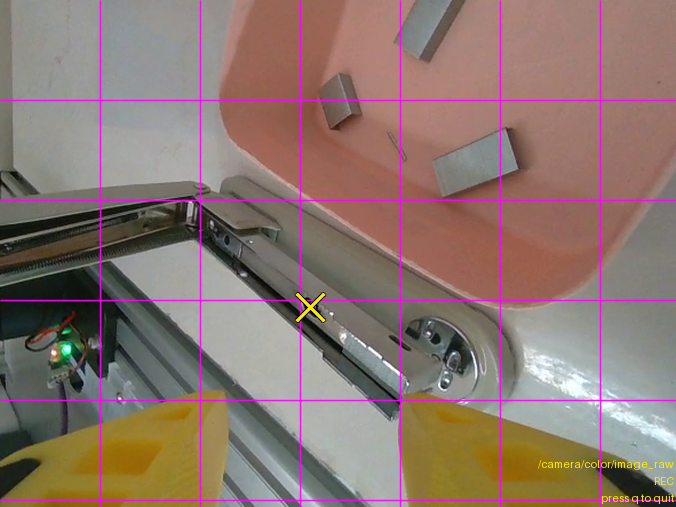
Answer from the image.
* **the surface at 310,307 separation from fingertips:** 64 mm
